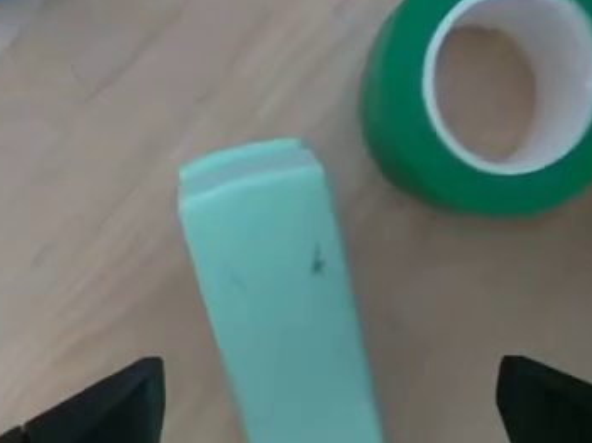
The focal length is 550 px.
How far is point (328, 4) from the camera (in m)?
0.14
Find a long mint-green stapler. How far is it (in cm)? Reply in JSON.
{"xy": [283, 359], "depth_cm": 10.1}
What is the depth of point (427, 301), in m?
0.15
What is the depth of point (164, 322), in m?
0.15
